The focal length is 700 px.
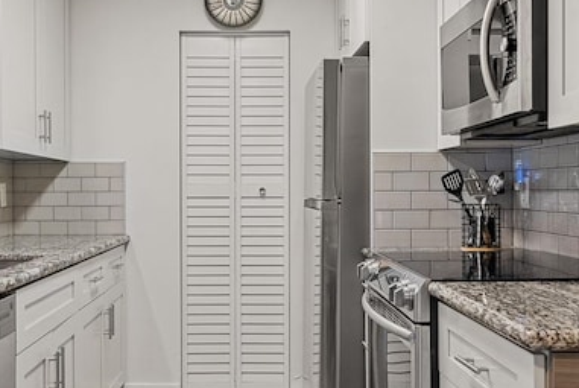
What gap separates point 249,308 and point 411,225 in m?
1.25

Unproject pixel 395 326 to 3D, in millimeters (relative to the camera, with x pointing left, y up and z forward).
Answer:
(-312, -391, 2082)

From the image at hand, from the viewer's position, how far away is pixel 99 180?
12.7 feet

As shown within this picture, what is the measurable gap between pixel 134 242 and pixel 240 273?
0.62 m

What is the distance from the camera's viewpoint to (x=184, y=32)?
13.0 ft

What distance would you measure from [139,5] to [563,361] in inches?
128

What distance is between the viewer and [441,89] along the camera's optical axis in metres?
2.87

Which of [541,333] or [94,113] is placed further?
[94,113]

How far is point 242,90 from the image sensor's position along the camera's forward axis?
13.0 feet

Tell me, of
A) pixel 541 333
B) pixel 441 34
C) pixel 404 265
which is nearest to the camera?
pixel 541 333

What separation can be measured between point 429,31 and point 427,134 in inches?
17.3

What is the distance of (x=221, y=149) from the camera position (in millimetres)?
3947

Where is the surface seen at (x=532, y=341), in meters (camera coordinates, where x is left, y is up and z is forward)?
(-0.42, -0.25, 1.23)

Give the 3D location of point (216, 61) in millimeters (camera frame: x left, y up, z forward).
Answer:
(416, 749, 3955)

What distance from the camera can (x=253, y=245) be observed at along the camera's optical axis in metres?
3.94

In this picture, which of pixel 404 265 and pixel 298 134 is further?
pixel 298 134

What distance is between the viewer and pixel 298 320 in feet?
12.9

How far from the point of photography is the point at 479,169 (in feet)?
10.3

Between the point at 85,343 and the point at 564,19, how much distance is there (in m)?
2.16

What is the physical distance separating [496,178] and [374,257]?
0.68m

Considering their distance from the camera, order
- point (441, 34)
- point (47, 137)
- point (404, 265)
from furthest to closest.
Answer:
point (47, 137), point (441, 34), point (404, 265)

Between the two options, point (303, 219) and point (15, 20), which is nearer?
point (15, 20)

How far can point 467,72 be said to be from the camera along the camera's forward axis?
8.09ft
